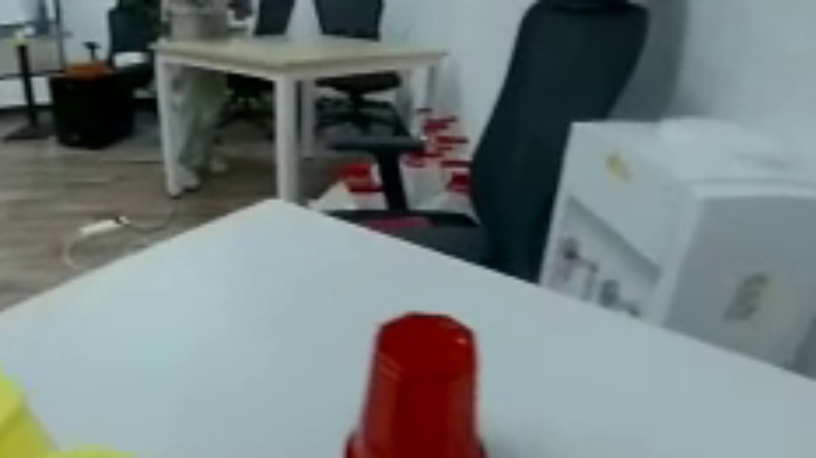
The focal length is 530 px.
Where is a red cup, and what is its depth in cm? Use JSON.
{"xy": [418, 449], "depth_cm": 22.8}
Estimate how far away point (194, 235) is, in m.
0.47
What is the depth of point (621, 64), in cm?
80.1
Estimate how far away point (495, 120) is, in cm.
124.0
